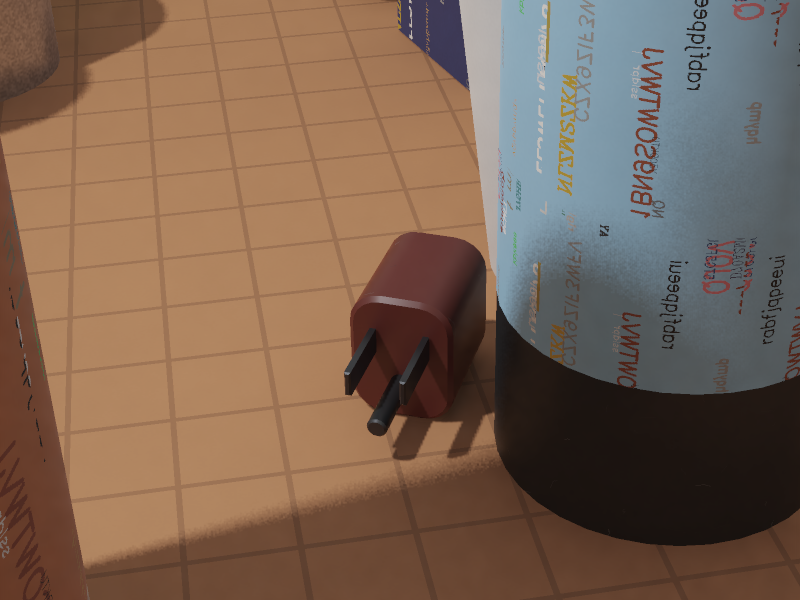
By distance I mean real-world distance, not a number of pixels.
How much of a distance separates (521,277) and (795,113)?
0.067 meters

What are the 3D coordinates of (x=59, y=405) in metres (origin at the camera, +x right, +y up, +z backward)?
(-0.082, -0.025, -0.349)

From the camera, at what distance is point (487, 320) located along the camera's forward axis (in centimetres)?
37.5

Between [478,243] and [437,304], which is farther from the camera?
[478,243]

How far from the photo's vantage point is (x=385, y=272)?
1.098ft

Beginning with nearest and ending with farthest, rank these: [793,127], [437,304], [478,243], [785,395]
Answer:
1. [793,127]
2. [785,395]
3. [437,304]
4. [478,243]

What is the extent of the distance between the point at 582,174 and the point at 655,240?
0.018 meters

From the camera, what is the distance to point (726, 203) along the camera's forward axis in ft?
0.845

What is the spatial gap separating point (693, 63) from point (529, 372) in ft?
0.271

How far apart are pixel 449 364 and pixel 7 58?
23.4 cm

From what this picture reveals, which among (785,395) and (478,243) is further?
(478,243)

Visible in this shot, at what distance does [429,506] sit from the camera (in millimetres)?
315

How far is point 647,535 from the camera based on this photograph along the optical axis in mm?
303

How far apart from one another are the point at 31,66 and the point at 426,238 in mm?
211

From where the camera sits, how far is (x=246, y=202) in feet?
1.410

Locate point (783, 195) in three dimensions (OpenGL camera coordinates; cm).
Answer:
(6.9, 1.9, -25.8)

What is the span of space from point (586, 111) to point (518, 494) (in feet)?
0.321

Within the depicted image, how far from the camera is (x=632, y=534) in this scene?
304 mm

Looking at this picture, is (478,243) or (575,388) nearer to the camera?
(575,388)

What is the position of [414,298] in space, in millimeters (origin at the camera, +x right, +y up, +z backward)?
(3, 0, -324)

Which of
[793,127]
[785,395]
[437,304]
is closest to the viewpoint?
[793,127]

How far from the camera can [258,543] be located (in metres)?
0.307

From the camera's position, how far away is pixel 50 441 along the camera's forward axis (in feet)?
0.702
